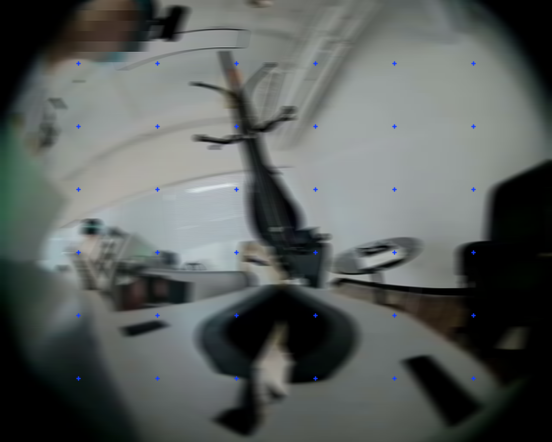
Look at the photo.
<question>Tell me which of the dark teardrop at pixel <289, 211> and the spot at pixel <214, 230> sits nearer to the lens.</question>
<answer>the dark teardrop at pixel <289, 211></answer>
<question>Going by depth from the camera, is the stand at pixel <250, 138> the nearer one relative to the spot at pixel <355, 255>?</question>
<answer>yes</answer>
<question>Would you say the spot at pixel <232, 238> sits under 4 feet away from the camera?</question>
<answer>no</answer>
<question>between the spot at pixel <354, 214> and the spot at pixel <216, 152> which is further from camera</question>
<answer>the spot at pixel <216, 152></answer>
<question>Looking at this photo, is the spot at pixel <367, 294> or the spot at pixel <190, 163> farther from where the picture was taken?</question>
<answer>the spot at pixel <190, 163></answer>
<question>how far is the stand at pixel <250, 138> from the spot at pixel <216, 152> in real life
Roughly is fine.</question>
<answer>7 feet</answer>
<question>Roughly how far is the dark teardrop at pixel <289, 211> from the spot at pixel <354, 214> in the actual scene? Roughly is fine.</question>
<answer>5 feet</answer>
